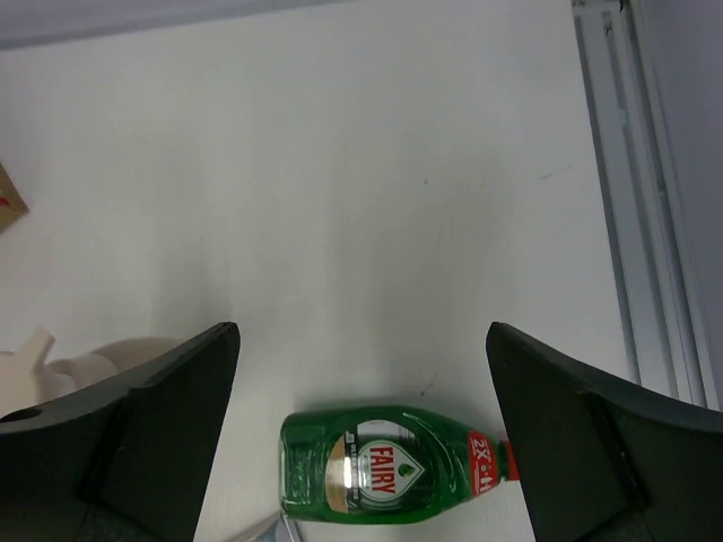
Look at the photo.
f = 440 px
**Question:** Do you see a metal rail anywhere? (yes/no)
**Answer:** Yes

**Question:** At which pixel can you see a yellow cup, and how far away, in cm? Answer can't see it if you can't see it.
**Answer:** can't see it

